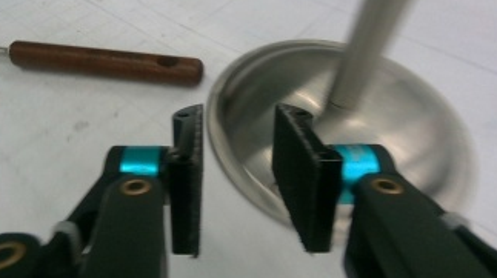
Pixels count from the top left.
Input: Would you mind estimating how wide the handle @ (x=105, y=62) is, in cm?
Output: 1.6
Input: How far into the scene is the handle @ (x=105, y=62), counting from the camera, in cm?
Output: 20.9
